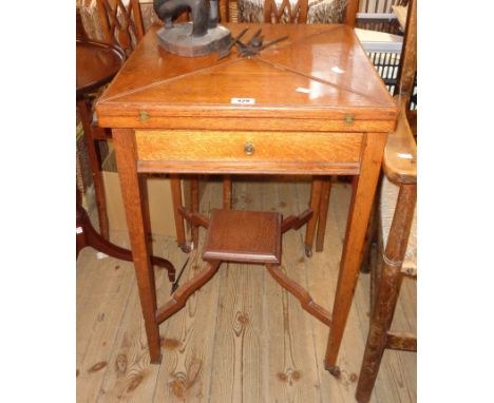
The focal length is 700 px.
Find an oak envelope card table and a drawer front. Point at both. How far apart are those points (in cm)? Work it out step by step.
Oak envelope card table: at (251, 134), depth ≈ 130.5 cm
Drawer front: at (248, 151), depth ≈ 131.6 cm
Gap in the image plane ≈ 3.1 cm
Depth gap = 131.6 − 130.5 = 1.1 cm
Total distance = √(gap in the image plane² + depth gap²) = √(3.1² + 1.1²) = 3.3 cm
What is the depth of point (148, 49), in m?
1.506
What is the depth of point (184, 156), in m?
1.332
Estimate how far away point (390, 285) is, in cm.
140.7
